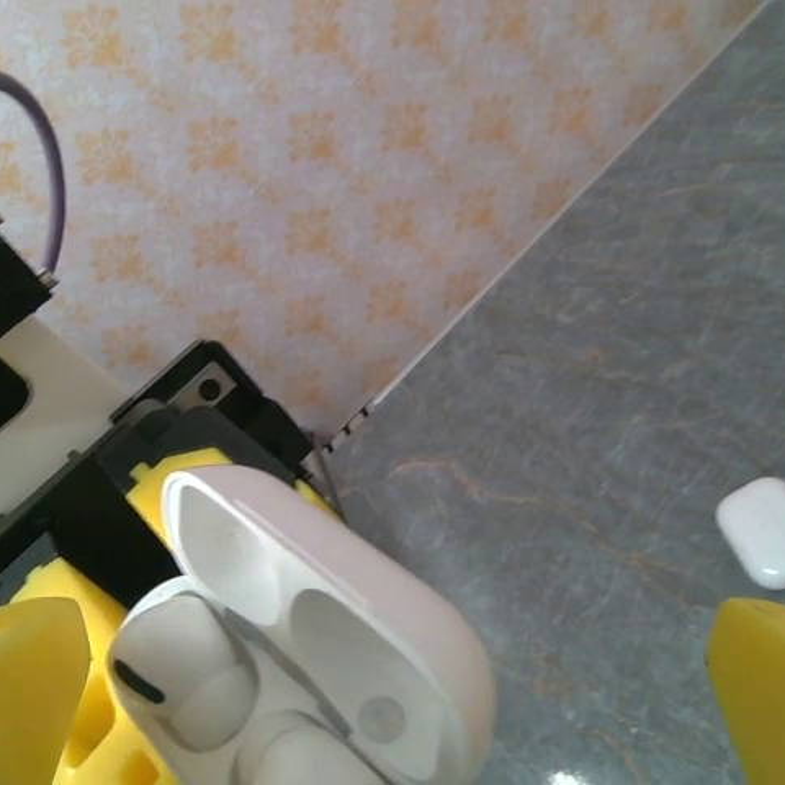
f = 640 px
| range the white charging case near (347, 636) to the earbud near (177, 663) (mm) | 27 |
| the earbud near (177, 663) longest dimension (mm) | 21 |
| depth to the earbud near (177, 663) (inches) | 3.4 |
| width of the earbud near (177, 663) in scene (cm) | 1.5 |
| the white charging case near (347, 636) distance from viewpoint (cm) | 7.8 |
